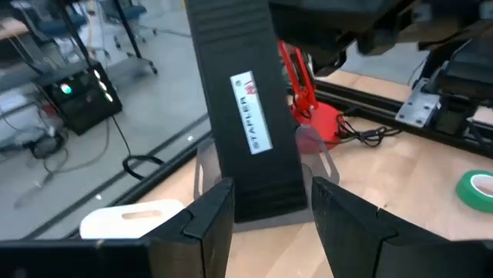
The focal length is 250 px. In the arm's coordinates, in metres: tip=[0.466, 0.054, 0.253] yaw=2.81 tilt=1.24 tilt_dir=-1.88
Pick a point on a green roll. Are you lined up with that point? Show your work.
Green roll: pixel (474, 184)
Where the gripper would land if lowered straight down: (271, 185)
Gap right in the picture: about 0.308 m
Gap up in the picture: about 0.168 m
Picture right, in the arm's axes = (cos(yaw), sin(yaw)) = (cos(2.81), sin(2.81)) = (-0.946, 0.326)
Picture up, in the arm's axes = (-sin(yaw), cos(yaw)) = (-0.326, -0.946)
Move = gap right * picture right + gap up * picture up = 0.308 * (-0.946, 0.326) + 0.168 * (-0.326, -0.946) = (-0.346, -0.059) m
Goal = tip + move = (0.466, 0.054) + (-0.346, -0.059) = (0.120, -0.005) m
Distance to move = sqrt((-0.346)^2 + (-0.059)^2) = 0.351 m
Lined up (within 0.02 m)? 0.351 >= 0.02, so no
